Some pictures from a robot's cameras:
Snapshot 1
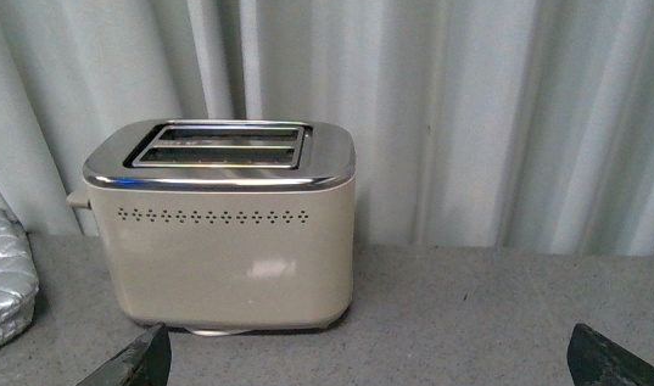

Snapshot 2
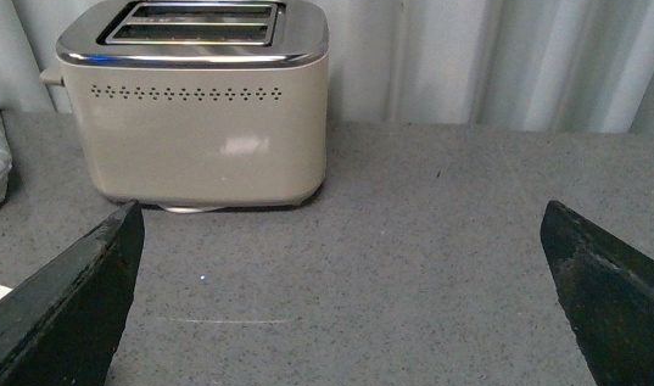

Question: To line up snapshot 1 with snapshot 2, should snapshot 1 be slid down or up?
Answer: up

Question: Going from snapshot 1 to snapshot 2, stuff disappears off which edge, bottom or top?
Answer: top

